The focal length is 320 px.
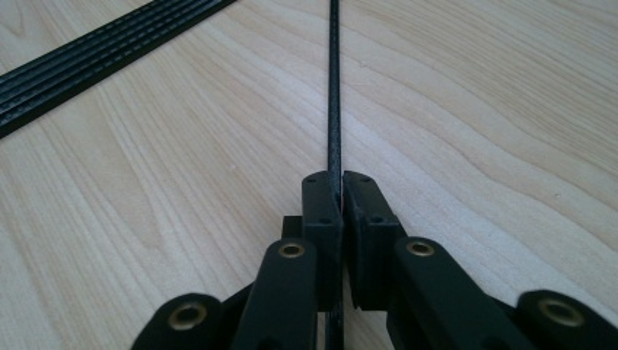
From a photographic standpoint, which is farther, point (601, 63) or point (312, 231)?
point (601, 63)

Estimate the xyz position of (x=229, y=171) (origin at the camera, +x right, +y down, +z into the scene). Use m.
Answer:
(-0.030, -0.002, 0.122)

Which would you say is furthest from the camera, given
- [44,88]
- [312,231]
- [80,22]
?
[80,22]

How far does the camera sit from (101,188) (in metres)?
0.121

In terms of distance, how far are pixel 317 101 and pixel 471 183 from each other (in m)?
0.069

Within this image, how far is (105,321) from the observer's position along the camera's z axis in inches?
3.97

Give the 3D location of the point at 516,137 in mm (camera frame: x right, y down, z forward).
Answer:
(83, -15, 125)

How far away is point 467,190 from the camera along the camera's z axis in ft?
0.381

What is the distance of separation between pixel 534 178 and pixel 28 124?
0.207 m

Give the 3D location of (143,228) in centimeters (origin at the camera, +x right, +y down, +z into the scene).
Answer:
(-5.9, 1.9, 11.4)

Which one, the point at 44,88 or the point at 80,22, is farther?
the point at 80,22

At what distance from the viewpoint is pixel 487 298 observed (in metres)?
0.056

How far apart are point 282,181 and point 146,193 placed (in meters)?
0.052

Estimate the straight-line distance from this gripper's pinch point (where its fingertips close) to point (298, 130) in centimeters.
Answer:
3.4

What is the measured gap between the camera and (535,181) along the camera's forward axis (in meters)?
0.116

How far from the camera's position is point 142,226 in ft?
0.374

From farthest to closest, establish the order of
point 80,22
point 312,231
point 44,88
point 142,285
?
1. point 80,22
2. point 44,88
3. point 142,285
4. point 312,231

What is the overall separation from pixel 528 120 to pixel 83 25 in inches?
8.40

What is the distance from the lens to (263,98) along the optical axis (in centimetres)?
13.7

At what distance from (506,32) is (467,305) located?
0.147 metres

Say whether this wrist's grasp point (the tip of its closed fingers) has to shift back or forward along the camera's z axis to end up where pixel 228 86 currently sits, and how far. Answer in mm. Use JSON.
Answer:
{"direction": "forward", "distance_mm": 28}

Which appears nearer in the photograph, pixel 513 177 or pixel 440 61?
pixel 513 177

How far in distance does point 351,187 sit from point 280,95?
0.065m

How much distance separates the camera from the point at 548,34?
148 millimetres

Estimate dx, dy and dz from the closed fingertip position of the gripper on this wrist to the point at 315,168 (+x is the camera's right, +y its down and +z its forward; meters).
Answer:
(-0.006, -0.011, 0.008)

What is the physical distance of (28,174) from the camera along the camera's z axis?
0.408 ft

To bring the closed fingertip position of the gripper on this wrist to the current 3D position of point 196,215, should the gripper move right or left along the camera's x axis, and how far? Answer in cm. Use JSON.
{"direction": "left", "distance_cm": 5.0}
